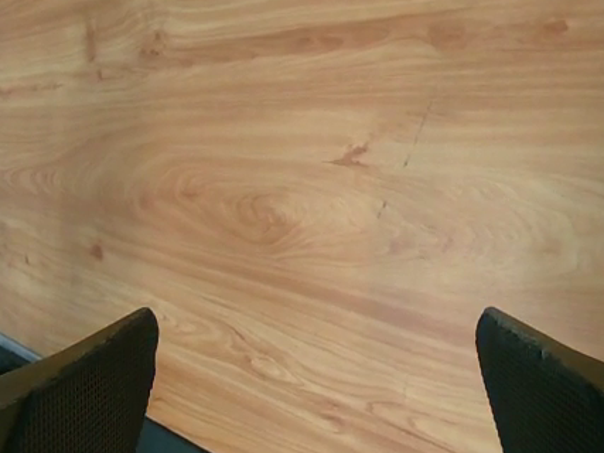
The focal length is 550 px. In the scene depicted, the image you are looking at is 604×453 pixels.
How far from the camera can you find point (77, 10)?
1.539 feet

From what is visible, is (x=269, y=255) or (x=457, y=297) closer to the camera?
(x=457, y=297)

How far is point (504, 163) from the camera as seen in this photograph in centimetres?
23.6

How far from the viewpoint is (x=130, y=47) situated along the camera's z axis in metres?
0.418

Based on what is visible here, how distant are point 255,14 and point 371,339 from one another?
20.2 cm

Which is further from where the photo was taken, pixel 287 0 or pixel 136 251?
pixel 136 251

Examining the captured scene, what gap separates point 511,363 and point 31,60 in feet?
1.743

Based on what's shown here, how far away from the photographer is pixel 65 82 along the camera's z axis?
0.482 meters

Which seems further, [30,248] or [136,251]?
[30,248]

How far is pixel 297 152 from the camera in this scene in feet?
1.025

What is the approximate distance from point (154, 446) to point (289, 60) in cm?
29.0

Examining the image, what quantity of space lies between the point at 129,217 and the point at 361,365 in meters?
0.228

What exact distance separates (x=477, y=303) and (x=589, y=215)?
0.061 meters

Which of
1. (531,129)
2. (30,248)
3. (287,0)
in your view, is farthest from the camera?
(30,248)

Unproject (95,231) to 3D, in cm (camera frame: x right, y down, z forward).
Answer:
(-16.9, 0.4, 45.4)

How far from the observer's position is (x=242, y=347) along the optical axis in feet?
1.126

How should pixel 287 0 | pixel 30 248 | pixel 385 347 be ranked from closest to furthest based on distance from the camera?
pixel 385 347 → pixel 287 0 → pixel 30 248

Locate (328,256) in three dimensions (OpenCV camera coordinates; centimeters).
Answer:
(1.5, 1.7, 29.8)

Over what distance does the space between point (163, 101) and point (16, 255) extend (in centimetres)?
27.4

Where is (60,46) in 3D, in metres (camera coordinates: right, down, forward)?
(-0.210, -0.156, 0.488)

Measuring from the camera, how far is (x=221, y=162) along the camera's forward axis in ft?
1.162

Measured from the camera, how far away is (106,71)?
0.440 meters

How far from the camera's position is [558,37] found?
8.72 inches
